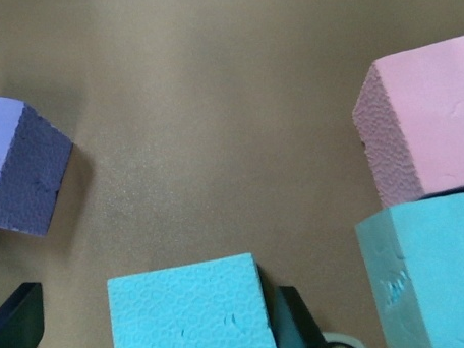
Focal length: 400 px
Q: how far are the fingertips from the pink cube near (430, 107)?
13.5 centimetres.
How far am I from the light blue block near (193, 336), measured at the fingertips?
2.8 centimetres.
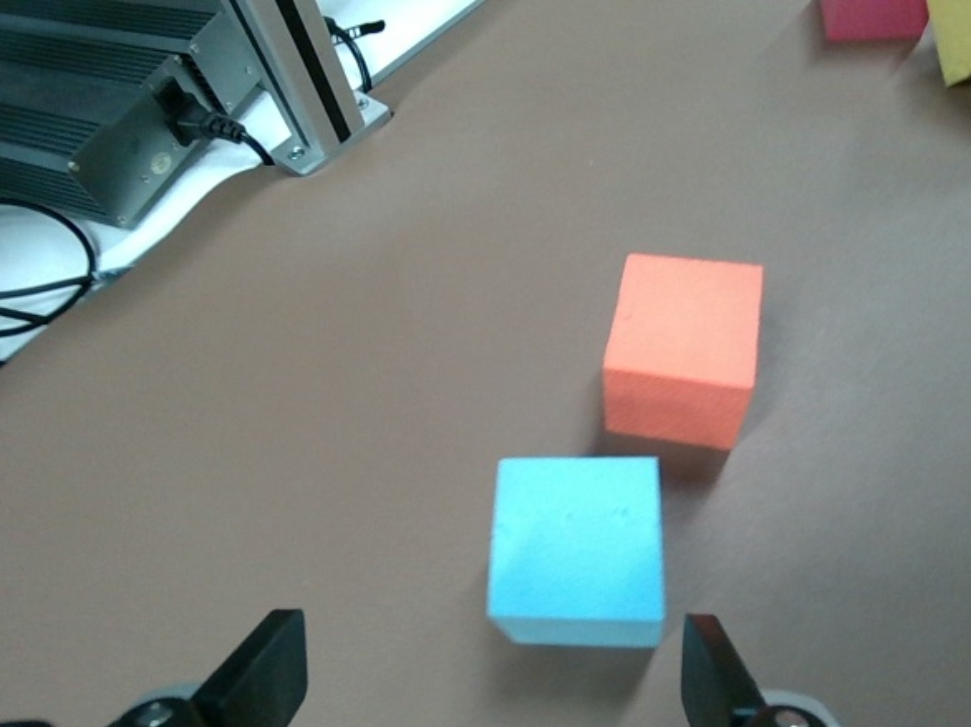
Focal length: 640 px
Q: how far are the fingertips from the orange block near (683, 346)?
14.9 centimetres.
How far am I from the light blue block near (575, 550), measured at the fingertips?
6.8 centimetres.
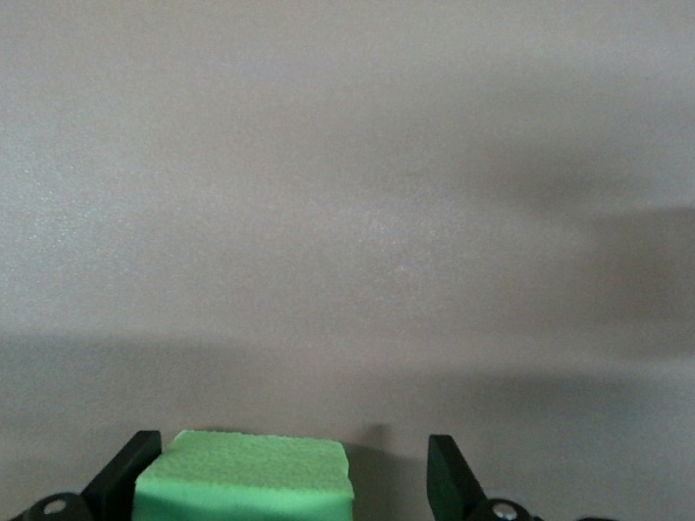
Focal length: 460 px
Q: how far are the fingertips from the green block near (225, 496)?
5.0 centimetres.
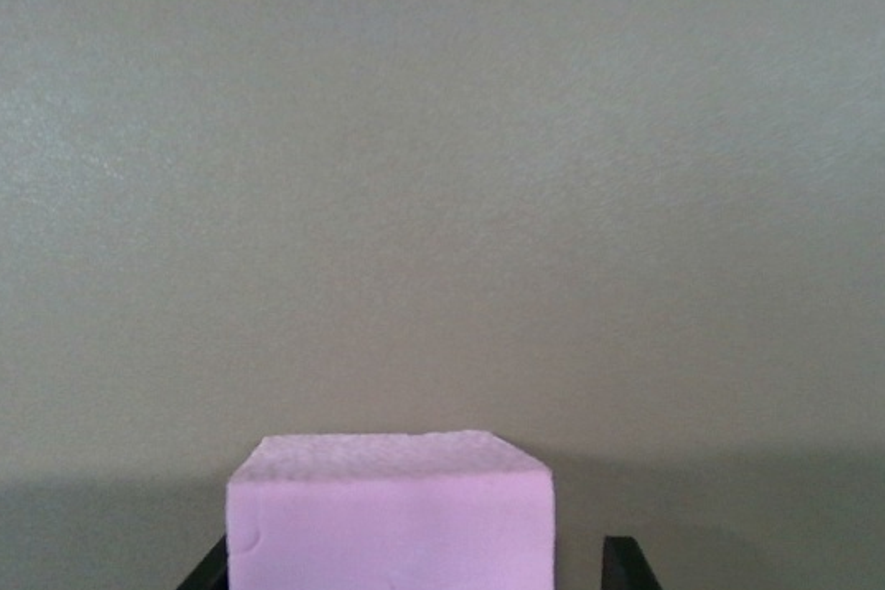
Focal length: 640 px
Q: how far are the fingertips from the pink block near (391, 556)?
5.3 centimetres.
